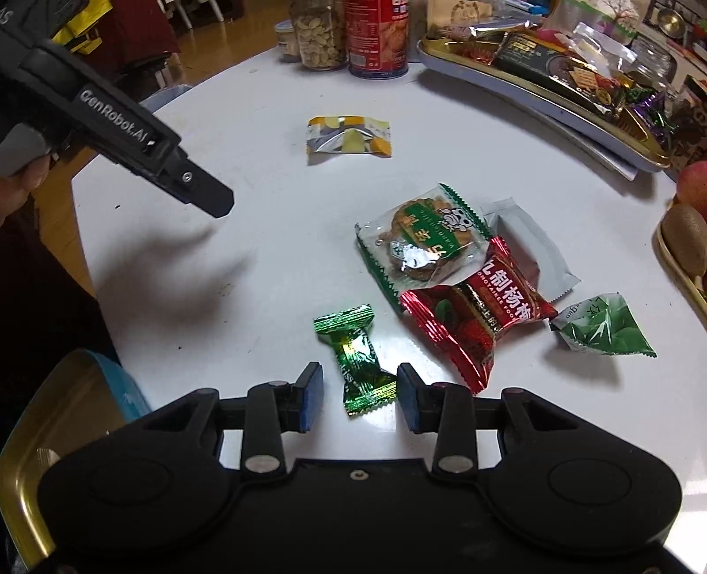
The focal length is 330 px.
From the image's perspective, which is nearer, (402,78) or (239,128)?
(239,128)

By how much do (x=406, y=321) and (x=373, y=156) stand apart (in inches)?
5.92

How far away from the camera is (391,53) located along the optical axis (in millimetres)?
306

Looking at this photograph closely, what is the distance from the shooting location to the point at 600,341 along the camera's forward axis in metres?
0.14

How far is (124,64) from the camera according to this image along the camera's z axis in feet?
2.70

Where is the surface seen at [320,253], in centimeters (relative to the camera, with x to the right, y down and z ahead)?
(-2.7, -2.3, 21.9)

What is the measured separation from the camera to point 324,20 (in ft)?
0.95

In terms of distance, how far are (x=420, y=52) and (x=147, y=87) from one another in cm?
146.4

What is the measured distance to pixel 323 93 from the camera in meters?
0.33

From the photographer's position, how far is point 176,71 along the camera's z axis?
1.15 m

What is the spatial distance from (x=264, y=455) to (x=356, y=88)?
0.37 meters

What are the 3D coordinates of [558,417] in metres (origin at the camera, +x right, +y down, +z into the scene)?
(0.051, 0.033, 0.069)

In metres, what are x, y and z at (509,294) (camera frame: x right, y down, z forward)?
(0.076, 0.003, 0.158)

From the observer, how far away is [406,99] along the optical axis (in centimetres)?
30.9

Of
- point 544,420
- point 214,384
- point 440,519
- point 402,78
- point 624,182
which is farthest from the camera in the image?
point 402,78

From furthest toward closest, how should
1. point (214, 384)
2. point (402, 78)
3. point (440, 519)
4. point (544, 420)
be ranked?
1. point (402, 78)
2. point (214, 384)
3. point (544, 420)
4. point (440, 519)

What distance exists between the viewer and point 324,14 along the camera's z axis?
0.938ft

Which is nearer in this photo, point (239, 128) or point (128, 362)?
point (128, 362)

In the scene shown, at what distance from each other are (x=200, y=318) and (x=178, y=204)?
0.403 ft

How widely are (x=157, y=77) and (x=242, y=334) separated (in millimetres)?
1494

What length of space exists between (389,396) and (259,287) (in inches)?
4.27

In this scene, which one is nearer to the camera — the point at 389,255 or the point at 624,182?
the point at 389,255

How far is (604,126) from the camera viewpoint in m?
0.21
